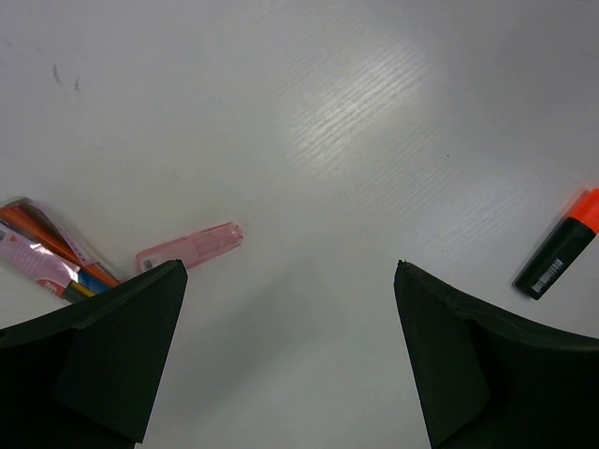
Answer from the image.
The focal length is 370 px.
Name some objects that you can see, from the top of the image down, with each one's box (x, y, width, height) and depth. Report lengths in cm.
1. black and orange marker: [515, 189, 84, 110]; 30.1 cm
2. colored pencil pack: [0, 198, 123, 104]; 24.6 cm
3. pink translucent eraser: [136, 223, 107, 49]; 28.3 cm

